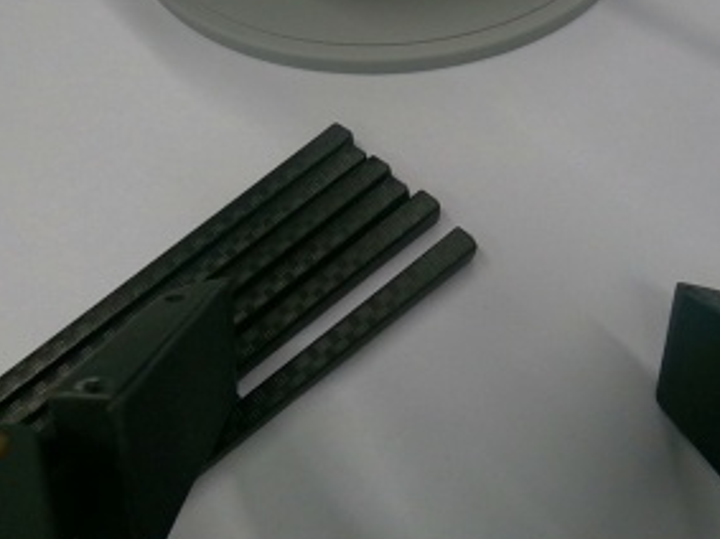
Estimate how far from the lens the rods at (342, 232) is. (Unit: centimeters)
11.7 centimeters

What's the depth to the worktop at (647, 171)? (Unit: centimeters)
12.3 centimeters

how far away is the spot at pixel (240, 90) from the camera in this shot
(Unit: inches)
5.7 inches

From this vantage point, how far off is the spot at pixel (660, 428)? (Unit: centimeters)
9.8 centimeters

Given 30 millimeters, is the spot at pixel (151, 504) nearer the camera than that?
nope

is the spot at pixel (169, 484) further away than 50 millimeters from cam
yep

